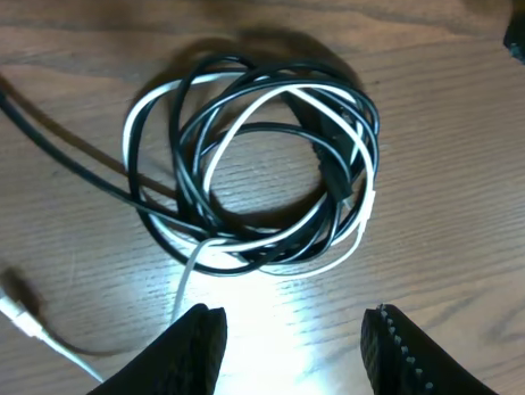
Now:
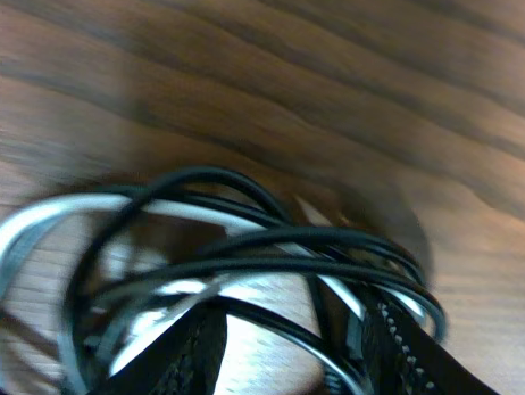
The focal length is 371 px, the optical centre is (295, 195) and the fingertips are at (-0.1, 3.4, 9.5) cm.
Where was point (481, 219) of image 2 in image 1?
[374, 30]
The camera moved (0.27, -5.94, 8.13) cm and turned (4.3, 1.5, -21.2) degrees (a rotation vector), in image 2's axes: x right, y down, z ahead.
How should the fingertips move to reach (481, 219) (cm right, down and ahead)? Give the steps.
Same point in image 1: (374, 30)
Lens distortion: small
With the camera's turn undone = (374, 30) rotated by (-4.3, -1.5, 21.2) degrees = (410, 99)
Disparity in y = 99 - 219 = -120 px
Pixels from centre = 99 - 195 = -96 px
Depth = (focal length · move down - pixels from centre · move ahead) / disparity = (371 · (-5.94) - (-96) · 8.13) / (-120) = (-2203.74 - (-780.48)) / (-120) = -1423.26 / (-120) = 11.9 cm
Right of the camera = (x - centre x) · depth / focal length = (481 - 295) · 11.9 / 371 = 6.0 cm
Down from the camera = (y - centre y) · depth / focal length = (219 - 195) · 11.9 / 371 = 0.8 cm
From the fingertips = (right, down, depth) - fingertips = (6.0, 0.8, 11.9) - (-0.1, 3.4, 9.5) = (6.1, -2.6, 2.4) cm
If I closed now, would that point be between the fingertips? no
